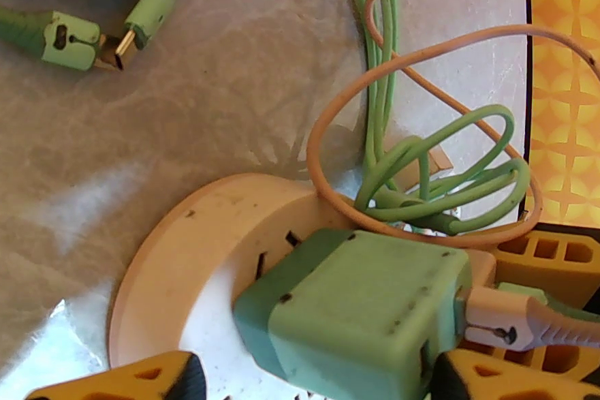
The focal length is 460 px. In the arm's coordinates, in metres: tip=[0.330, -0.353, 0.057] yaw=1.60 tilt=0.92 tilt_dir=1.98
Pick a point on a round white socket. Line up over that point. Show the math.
Round white socket: pixel (163, 263)
Going straight down, the gripper lands at: (279, 348)
Offset right in the picture ≈ -0.005 m
Offset up in the picture ≈ 0.012 m
Picture right, in the arm's axes = (cos(yaw), sin(yaw)) = (cos(1.60), sin(1.60)) = (-0.029, 1.000)
Picture up, in the arm's axes = (-sin(yaw), cos(yaw)) = (-1.000, -0.029)
Move = offset right × picture right + offset up × picture up = -0.005 × (-0.029, 1.000) + 0.012 × (-1.000, -0.029) = (-0.012, -0.005) m
New position = tip + move = (0.330, -0.353) + (-0.012, -0.005) = (0.318, -0.358) m
Distance to move = √((-0.012)² + (-0.005)²) = 0.013 m
Lined up already (within 0.02 m)? 0.013 < 0.02, so yes
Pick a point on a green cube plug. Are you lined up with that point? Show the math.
Green cube plug: pixel (355, 319)
Going straight down, the gripper lands at: (279, 348)
Offset right in the picture ≈ 0.007 m
Offset up in the picture ≈ 0.010 m
Picture right, in the arm's axes = (cos(yaw), sin(yaw)) = (cos(1.60), sin(1.60)) = (-0.029, 1.000)
Picture up, in the arm's axes = (-sin(yaw), cos(yaw)) = (-1.000, -0.029)
Move = offset right × picture right + offset up × picture up = 0.007 × (-0.029, 1.000) + 0.010 × (-1.000, -0.029) = (-0.010, 0.007) m
New position = tip + move = (0.330, -0.353) + (-0.010, 0.007) = (0.320, -0.346) m
Distance to move = √((-0.010)² + 0.007²) = 0.012 m
Lined up (within 0.02 m)? 0.012 < 0.02, so yes
